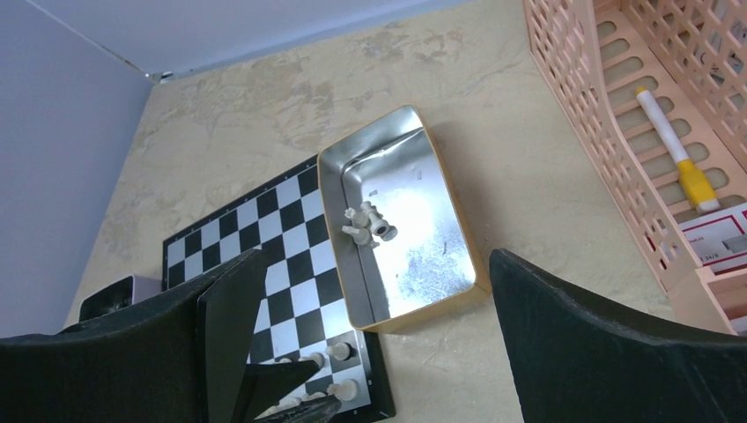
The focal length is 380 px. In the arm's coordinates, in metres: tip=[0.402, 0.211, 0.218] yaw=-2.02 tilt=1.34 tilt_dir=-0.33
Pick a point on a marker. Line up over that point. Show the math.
Marker: at (674, 144)
Going straight down, the gripper lands at: (493, 323)
Error right in the image ≈ 0.151 m
Error up in the image ≈ 0.115 m
Image right, in the arm's axes = (cos(yaw), sin(yaw)) = (cos(-2.02), sin(-2.02)) = (-0.434, -0.901)
Image up, in the arm's axes = (-sin(yaw), cos(yaw)) = (0.901, -0.434)
Move = error right × image right + error up × image up = 0.151 × (-0.434, -0.901) + 0.115 × (0.901, -0.434) = (0.038, -0.186) m
New position = tip + move = (0.402, 0.211) + (0.038, -0.186) = (0.440, 0.025) m
Length of the move = √(0.038² + (-0.186)²) = 0.190 m
Already lined up (within 0.02 m)? 0.190 ≥ 0.02, so no
